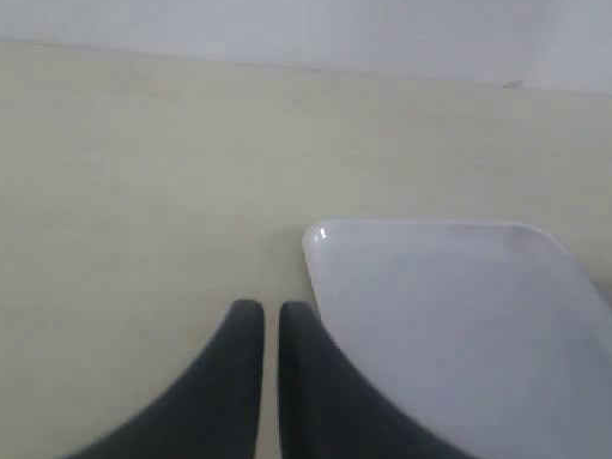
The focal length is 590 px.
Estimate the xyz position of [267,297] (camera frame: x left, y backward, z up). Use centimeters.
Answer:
(2.4, -36.8, -4.2)

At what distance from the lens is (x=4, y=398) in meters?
0.286

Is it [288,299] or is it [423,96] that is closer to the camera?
[288,299]

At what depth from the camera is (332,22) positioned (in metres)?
0.630

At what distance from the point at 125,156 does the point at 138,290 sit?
0.159 m

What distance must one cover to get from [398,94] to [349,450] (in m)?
0.618

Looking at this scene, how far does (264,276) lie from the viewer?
38.3 centimetres

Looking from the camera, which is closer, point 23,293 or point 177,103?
point 23,293

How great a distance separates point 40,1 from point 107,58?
83 mm

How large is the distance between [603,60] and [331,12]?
0.321 m

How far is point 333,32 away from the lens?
0.639 meters

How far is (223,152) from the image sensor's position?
49.9 centimetres

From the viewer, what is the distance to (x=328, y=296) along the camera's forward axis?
1.232 feet

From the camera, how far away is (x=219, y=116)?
55.1 centimetres

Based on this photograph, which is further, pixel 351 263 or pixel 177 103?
pixel 177 103

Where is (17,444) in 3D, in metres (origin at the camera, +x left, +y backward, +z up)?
(0.131, -0.269, -0.097)

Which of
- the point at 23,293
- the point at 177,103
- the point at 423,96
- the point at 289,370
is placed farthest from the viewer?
the point at 423,96

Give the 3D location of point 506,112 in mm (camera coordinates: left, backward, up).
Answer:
(-217, -651, 128)

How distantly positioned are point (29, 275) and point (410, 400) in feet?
0.766

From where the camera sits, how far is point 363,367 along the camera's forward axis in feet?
1.098

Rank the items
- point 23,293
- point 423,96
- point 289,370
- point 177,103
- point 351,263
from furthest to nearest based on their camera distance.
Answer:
point 423,96 → point 177,103 → point 351,263 → point 23,293 → point 289,370

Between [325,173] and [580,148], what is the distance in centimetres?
28.0

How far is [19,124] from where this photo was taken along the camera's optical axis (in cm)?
48.9
